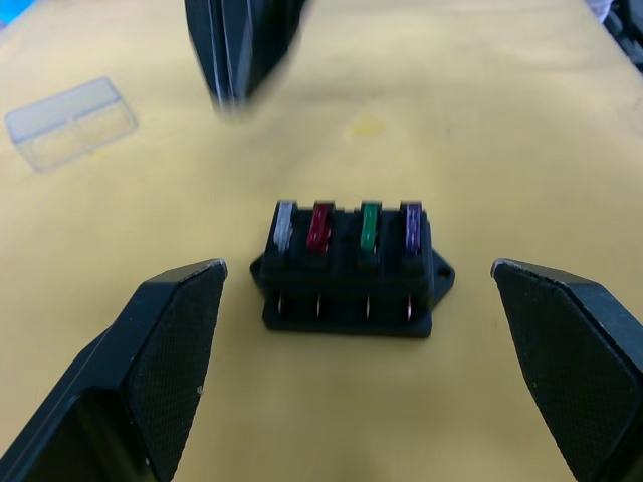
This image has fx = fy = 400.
Operator: How wide does the black fuse box measure? (in inches) Round it. Number only.
Robot: 2
Operator: The black fuse box, length end to end? (in inches) Round it. Number only.
Robot: 3
Operator: From this vantage point, how far off is the green fuse at (369, 226)? (in inches) Round it. Number only.
Robot: 5
